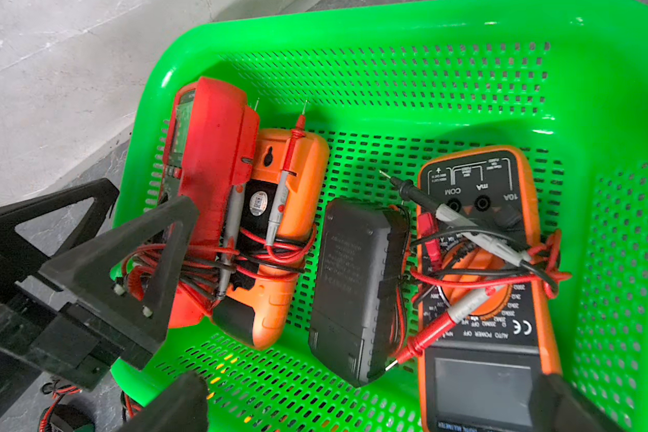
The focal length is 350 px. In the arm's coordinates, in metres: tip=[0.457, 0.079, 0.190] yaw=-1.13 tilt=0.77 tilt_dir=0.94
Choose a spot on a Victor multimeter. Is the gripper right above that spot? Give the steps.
Victor multimeter: pixel (482, 366)
Where the gripper would land: (465, 321)
Offset right in the picture ~ 0.007 m
Offset up in the picture ~ -0.023 m
Picture right, in the arm's axes = (cos(yaw), sin(yaw)) = (cos(-1.13), sin(-1.13)) = (0.427, -0.904)
Picture up, in the arm's axes = (-sin(yaw), cos(yaw)) = (0.904, 0.427)
Move = offset right * picture right + offset up * picture up = 0.007 * (0.427, -0.904) + (-0.023) * (0.904, 0.427) = (-0.018, -0.016) m
Target = tip + move = (0.457, 0.079) + (-0.018, -0.016) = (0.439, 0.063) m
Distance to move = sqrt((-0.018)**2 + (-0.016)**2) = 0.024 m
Lined up (within 0.02 m)? 0.024 >= 0.02, so no
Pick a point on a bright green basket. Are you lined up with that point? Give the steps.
Bright green basket: pixel (571, 75)
Where the gripper would land: (465, 321)
Offset right in the picture ~ 0.065 m
Offset up in the picture ~ 0.125 m
Picture right, in the arm's axes = (cos(yaw), sin(yaw)) = (cos(-1.13), sin(-1.13)) = (0.427, -0.904)
Picture up, in the arm's axes = (-sin(yaw), cos(yaw)) = (0.904, 0.427)
Move = offset right * picture right + offset up * picture up = 0.065 * (0.427, -0.904) + 0.125 * (0.904, 0.427) = (0.141, -0.005) m
Target = tip + move = (0.457, 0.079) + (0.141, -0.005) = (0.598, 0.074) m
Distance to move = sqrt(0.141**2 + (-0.005)**2) = 0.141 m
Lined up (within 0.02 m)? 0.141 >= 0.02, so no
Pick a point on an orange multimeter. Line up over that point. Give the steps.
Orange multimeter: pixel (250, 312)
Where the gripper would land: (465, 321)
Offset right in the picture ~ -0.167 m
Offset up in the picture ~ -0.005 m, ignoring height (the point only appears above the landing spot because of the viewpoint)
Picture right, in the arm's axes = (cos(yaw), sin(yaw)) = (cos(-1.13), sin(-1.13)) = (0.427, -0.904)
Picture up, in the arm's axes = (-sin(yaw), cos(yaw)) = (0.904, 0.427)
Move = offset right * picture right + offset up * picture up = -0.167 * (0.427, -0.904) + (-0.005) * (0.904, 0.427) = (-0.076, 0.149) m
Target = tip + move = (0.457, 0.079) + (-0.076, 0.149) = (0.381, 0.228) m
Distance to move = sqrt((-0.076)**2 + 0.149**2) = 0.167 m
Lined up before the move (within 0.02 m)? 0.167 >= 0.02, so no
